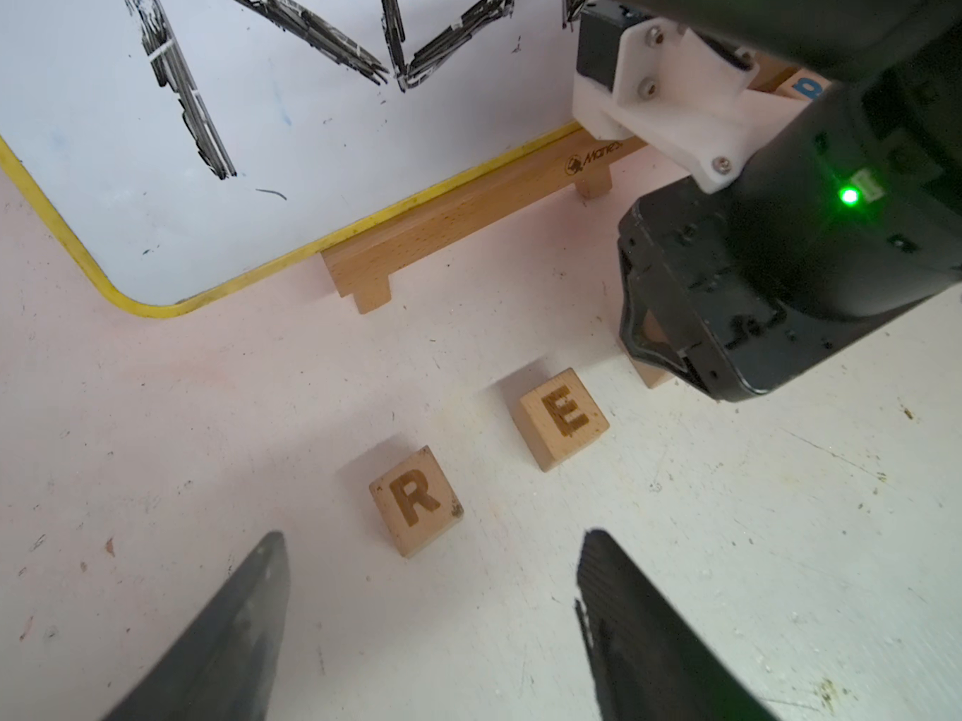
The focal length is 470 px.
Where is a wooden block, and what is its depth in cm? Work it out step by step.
Location: (414, 497)
Endpoints: (383, 520), (449, 483)
Size in pixels = sqrt((449 - 383)^2 + (520 - 483)^2) = 76 px
Physical size ≈ 2.9 cm
Distance from the camera = focal length * physical size / size in pixels = 470 * 2.9 / 76 = 17.9 cm
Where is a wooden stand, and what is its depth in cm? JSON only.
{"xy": [574, 161], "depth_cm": 24.1}
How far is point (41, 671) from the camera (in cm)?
19.4
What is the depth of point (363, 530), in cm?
21.4
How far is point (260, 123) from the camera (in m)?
0.192
